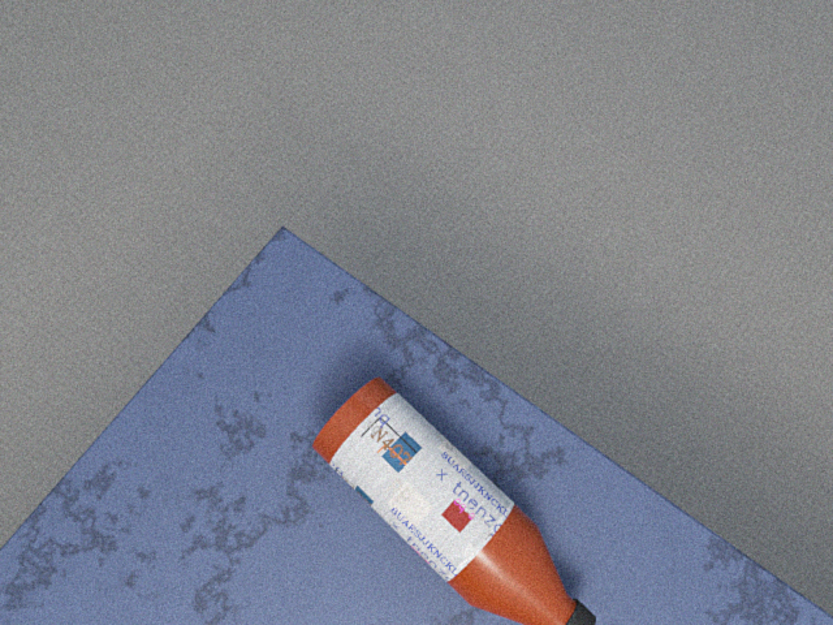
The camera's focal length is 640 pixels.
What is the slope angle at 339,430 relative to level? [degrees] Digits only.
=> 23
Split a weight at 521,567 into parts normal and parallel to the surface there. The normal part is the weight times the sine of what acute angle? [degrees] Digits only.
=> 65
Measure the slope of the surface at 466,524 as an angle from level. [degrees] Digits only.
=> 1
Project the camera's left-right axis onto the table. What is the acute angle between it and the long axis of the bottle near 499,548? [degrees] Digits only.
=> 43
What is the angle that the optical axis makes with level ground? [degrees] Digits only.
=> 73
